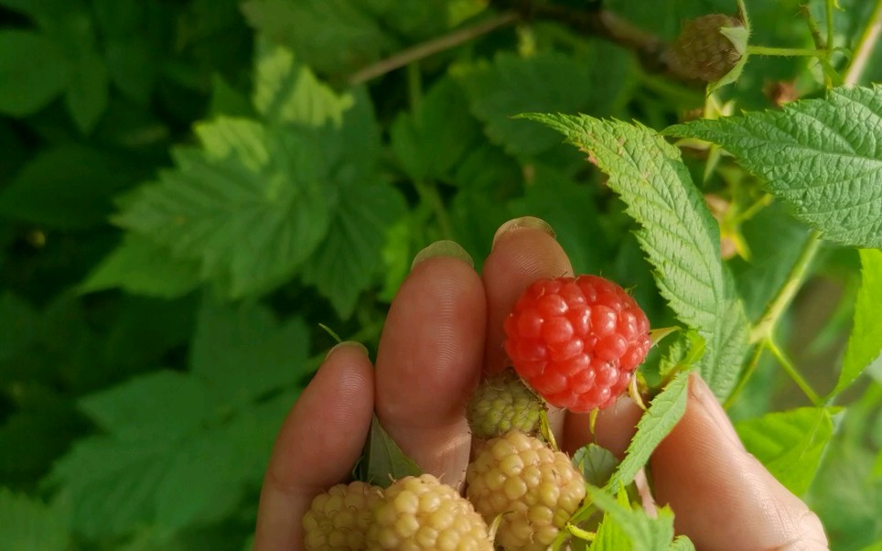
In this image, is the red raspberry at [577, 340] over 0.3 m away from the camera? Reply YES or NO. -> NO
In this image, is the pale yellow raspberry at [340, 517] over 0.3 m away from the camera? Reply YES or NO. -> NO
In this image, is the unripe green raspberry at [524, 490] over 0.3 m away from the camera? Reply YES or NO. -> NO
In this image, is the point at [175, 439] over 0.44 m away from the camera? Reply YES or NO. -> NO
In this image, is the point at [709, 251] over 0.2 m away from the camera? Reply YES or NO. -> NO
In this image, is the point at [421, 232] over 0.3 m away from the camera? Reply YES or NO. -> NO
